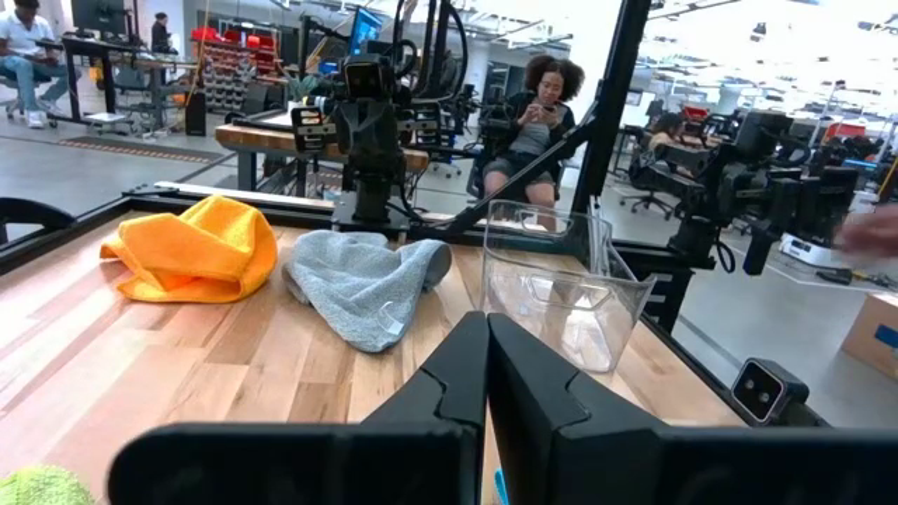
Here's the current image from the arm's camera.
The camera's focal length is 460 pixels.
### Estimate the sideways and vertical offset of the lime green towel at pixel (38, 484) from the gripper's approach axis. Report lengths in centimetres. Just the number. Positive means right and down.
(-20, 12)

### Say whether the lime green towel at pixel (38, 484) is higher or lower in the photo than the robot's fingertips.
Lower

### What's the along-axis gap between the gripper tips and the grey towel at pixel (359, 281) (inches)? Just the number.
15

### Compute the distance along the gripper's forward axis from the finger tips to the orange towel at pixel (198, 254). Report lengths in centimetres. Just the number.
33

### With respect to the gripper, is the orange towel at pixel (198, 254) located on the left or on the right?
left

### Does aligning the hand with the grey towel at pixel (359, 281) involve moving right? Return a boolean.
False

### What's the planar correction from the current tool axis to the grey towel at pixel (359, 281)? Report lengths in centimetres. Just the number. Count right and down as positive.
(-11, 14)

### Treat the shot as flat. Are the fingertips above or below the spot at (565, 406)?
Above

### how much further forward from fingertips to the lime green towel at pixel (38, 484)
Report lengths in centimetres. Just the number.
6

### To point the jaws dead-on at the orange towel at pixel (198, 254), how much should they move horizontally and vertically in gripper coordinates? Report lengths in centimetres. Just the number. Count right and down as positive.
(-27, 10)

